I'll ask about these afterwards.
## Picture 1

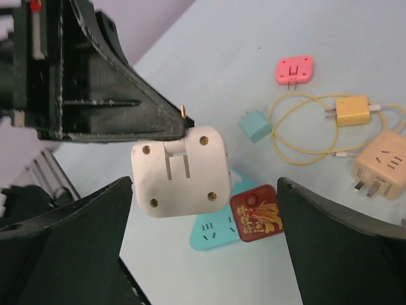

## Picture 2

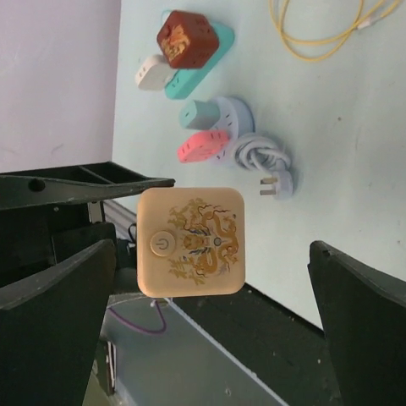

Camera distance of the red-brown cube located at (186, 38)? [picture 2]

Roughly 42.0 cm.

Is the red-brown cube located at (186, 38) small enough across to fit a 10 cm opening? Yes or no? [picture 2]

yes

